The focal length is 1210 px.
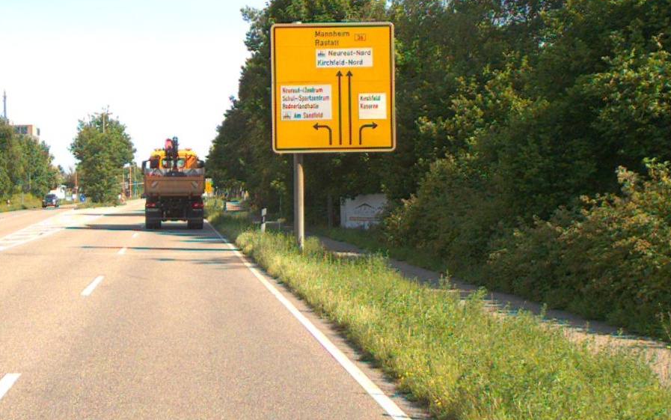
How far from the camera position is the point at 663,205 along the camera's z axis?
15.8 metres

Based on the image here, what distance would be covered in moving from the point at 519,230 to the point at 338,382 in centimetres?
1154

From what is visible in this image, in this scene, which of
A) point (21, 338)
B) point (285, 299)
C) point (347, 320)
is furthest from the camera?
point (285, 299)

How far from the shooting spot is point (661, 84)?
20.2 meters

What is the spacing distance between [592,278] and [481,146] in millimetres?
13524

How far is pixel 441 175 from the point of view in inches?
1213

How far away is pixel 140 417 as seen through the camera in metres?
8.07

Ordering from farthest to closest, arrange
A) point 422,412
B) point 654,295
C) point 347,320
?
point 654,295 → point 347,320 → point 422,412

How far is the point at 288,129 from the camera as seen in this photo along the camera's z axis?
31.8 m

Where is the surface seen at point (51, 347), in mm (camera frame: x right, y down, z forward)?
(-2725, 1265, 11413)

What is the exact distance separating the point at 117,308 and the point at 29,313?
1256 mm

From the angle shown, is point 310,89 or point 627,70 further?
point 310,89

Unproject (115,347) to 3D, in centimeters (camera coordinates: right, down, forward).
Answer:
(-214, 128, 1167)

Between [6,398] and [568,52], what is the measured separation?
55.1 ft

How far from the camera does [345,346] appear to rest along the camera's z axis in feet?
39.9

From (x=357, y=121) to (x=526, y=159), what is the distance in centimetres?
1004

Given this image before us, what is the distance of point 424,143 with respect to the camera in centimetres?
3482

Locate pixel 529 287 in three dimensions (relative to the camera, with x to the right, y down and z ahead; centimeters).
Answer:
(304, 116, 1958)

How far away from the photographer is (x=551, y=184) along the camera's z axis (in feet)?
75.0

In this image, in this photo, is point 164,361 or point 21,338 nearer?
point 164,361

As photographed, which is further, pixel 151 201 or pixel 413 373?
pixel 151 201

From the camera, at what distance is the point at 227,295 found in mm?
17821

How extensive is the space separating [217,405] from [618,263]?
9.34 metres
